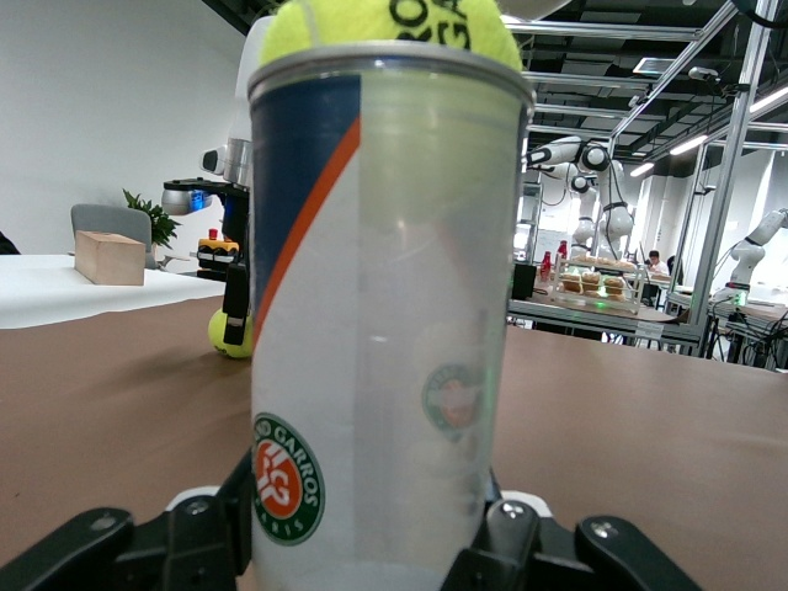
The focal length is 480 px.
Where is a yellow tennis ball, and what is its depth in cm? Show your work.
Pixel: (469, 25)
Opposite edges: (269, 28), (511, 35)
Apparent size = √((511 − 269)² + (35 − 28)²) = 242 px
Actual size ≈ 4.9 cm
Depth = focal length × actual size / apparent size = 480 × 4.9 / 242 = 9.7 cm
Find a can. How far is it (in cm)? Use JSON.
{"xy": [387, 142], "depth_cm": 9.1}
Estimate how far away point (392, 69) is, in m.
0.088
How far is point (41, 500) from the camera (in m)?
0.269
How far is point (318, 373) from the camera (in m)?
0.100
